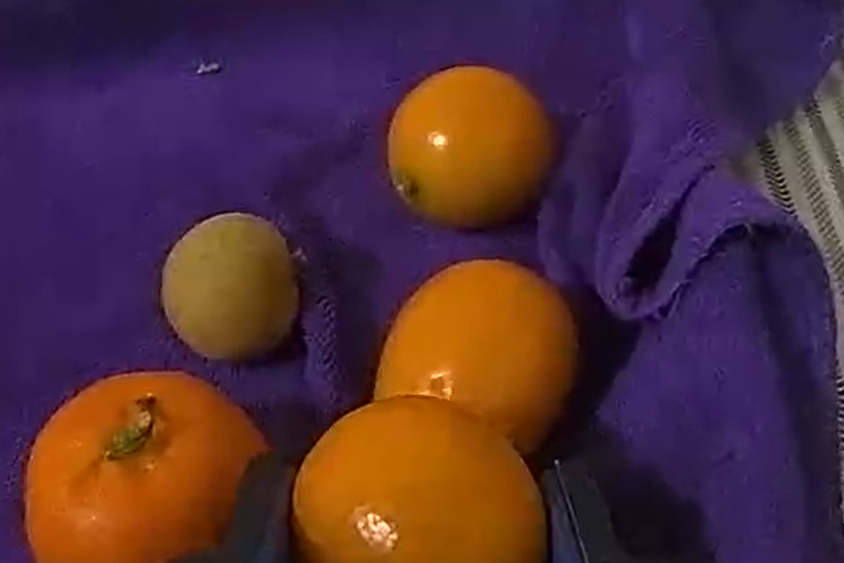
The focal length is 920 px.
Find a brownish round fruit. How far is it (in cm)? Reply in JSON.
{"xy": [231, 283], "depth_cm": 16.5}
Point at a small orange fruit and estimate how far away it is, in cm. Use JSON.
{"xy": [420, 522], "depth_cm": 10.1}
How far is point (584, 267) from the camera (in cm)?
16.9
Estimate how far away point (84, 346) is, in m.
0.187
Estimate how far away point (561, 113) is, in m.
0.203
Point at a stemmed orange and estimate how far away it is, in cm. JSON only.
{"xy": [142, 492], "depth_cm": 12.3}
